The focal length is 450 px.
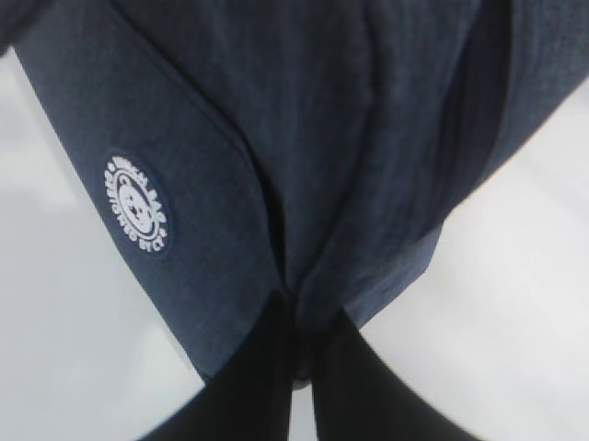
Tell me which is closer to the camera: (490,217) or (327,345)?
(327,345)

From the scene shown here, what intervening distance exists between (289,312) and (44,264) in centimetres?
17.4

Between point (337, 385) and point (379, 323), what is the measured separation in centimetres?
16.0

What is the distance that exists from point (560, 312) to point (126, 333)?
221mm

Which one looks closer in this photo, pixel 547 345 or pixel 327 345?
pixel 327 345

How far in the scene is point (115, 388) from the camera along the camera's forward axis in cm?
20.9

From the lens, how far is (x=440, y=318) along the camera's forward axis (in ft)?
0.764

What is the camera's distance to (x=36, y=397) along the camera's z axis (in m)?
0.205

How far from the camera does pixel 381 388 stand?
0.075 m

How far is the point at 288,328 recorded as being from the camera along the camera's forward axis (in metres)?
0.095

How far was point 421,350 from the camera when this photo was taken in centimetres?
22.7

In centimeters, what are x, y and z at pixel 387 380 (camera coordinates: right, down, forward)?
(1.6, 3.0, 7.8)

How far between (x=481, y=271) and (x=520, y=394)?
0.203ft

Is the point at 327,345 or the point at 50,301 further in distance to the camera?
the point at 50,301

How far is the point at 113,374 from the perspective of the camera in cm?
21.1

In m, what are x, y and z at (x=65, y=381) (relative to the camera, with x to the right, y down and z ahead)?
(-0.104, 0.080, 0.208)

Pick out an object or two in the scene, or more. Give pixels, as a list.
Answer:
- lunch bag (305, 138)

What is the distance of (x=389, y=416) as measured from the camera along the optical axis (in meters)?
0.066
